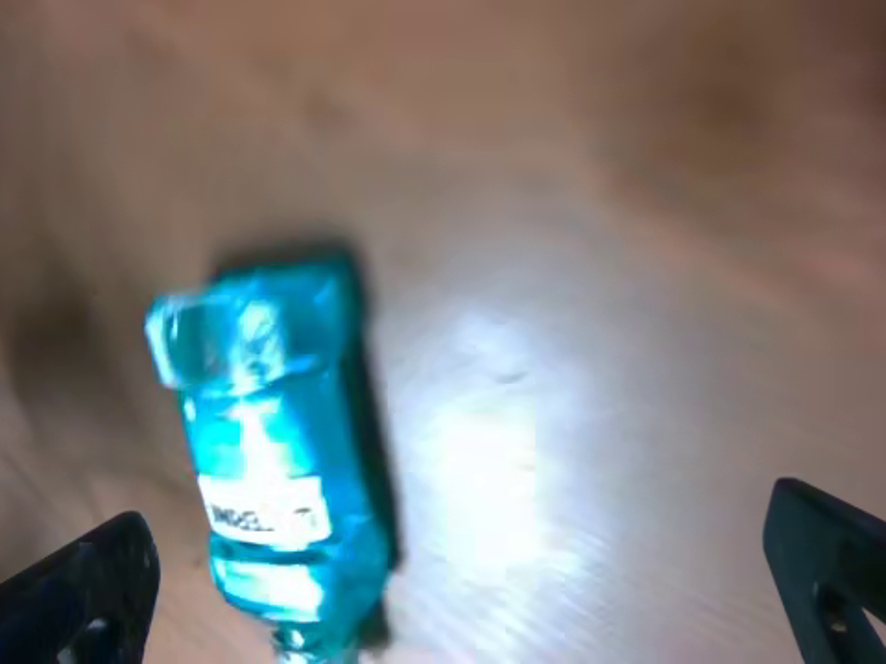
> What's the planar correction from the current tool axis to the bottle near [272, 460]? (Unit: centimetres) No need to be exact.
6 centimetres to the left / 6 centimetres down.
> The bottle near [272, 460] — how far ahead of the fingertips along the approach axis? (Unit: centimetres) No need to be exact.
~10 centimetres.
